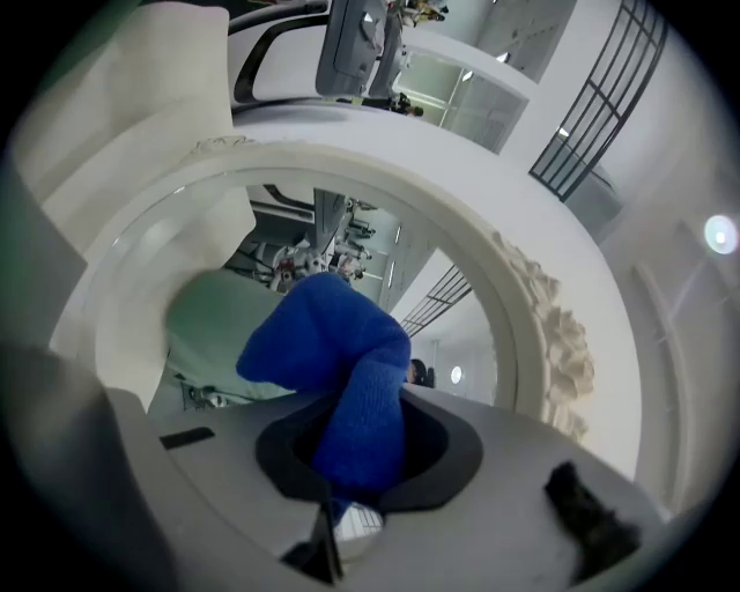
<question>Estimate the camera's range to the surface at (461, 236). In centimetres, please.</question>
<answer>I'd estimate 20.8 cm.</answer>
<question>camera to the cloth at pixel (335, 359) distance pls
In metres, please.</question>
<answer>The camera is 0.103 m from the cloth at pixel (335, 359).</answer>
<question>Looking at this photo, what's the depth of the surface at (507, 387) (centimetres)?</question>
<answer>Approximately 13.9 cm.</answer>
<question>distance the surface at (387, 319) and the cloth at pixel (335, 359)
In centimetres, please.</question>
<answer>4.1 cm or so.</answer>
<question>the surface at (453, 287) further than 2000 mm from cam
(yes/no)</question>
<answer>Yes.</answer>
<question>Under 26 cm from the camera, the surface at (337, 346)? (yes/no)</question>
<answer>Yes.</answer>
